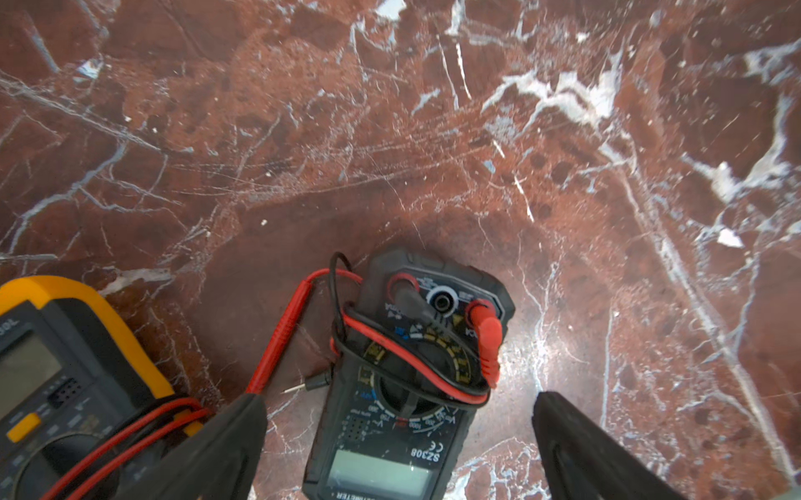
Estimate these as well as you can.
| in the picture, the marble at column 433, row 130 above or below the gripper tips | above |
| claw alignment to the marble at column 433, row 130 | 2.1 cm right, 7.1 cm up |
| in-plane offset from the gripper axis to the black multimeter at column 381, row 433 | 0.8 cm left, 3.6 cm down |
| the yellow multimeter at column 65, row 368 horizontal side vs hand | left |
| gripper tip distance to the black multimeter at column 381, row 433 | 3.9 cm |
